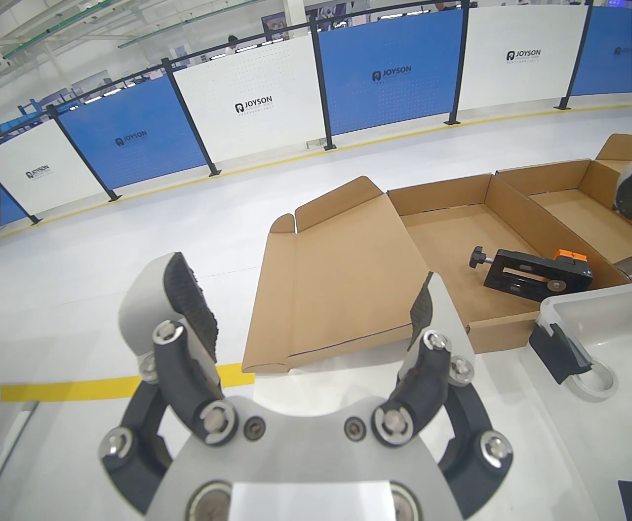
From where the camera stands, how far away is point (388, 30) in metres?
2.015

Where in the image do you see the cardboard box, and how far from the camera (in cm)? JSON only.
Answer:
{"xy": [445, 222], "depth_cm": 45.9}

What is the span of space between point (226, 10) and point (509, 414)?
3535 millimetres

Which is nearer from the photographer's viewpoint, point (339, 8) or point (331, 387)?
point (331, 387)

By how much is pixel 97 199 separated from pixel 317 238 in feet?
12.765

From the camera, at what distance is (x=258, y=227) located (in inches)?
67.45

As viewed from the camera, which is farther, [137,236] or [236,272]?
[137,236]

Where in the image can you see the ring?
[595, 379]

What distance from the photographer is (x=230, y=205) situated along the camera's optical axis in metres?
2.044

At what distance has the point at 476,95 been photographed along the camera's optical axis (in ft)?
8.190

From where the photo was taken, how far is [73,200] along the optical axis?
9.897 feet

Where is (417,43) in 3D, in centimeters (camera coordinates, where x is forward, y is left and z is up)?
(208.6, -105.7, 207.9)

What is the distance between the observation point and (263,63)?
2162 millimetres

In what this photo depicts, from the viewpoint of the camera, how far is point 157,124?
249.2 centimetres

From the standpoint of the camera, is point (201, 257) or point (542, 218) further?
point (201, 257)

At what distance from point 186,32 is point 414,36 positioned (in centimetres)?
233.7

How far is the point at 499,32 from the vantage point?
6.786ft

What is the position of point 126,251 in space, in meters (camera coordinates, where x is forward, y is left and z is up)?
(1.870, 1.467, 0.089)

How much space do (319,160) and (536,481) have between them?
2.544 meters
